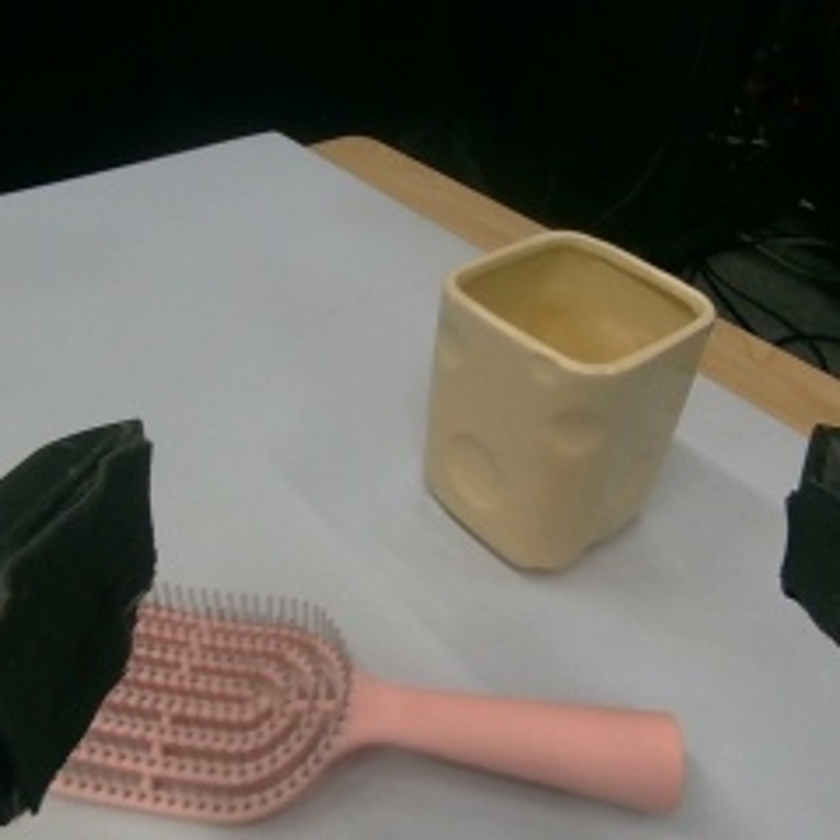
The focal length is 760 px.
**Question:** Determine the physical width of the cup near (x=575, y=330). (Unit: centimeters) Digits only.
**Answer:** 9.5

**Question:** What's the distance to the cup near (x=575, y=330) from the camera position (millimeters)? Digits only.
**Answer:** 328

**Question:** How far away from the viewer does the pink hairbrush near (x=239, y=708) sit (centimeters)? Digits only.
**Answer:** 25.4

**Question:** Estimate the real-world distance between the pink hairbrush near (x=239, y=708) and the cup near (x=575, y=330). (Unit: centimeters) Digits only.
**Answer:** 20.2

